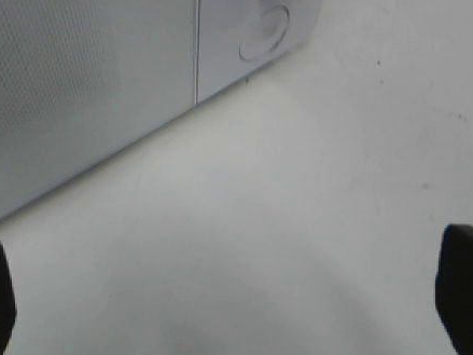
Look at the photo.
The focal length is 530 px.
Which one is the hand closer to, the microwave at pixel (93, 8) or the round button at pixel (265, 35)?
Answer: microwave
